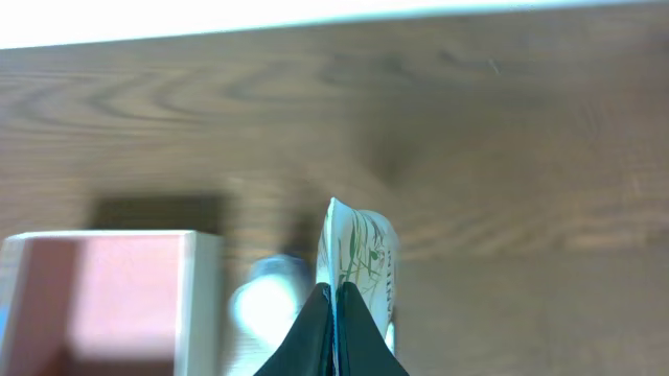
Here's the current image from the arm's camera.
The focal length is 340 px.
Query: camera to the spot at x=355, y=141 distance pls
Roughly is fine.
Result: I'd say 46 cm.
Query: Between the spot at x=114, y=204 and the spot at x=38, y=301, which is at greater depth?
Result: That would be the spot at x=114, y=204.
Query: Camera distance of the spot at x=106, y=198? Roughly is fine.
Result: Maybe 45 cm.
Query: Depth reading at the spot at x=630, y=171? Roughly is fine.
Result: About 43 cm.
Query: what's the real distance the spot at x=630, y=171 to the spot at x=106, y=198
Roughly is fine.
Result: Somewhere around 69 cm.
Query: Give me the range from the camera to the spot at x=427, y=328. Roughly is fine.
Result: Its depth is about 40 cm.
Query: How much distance separates the camera from the spot at x=260, y=242? Roughly is fine.
Result: 43 cm.
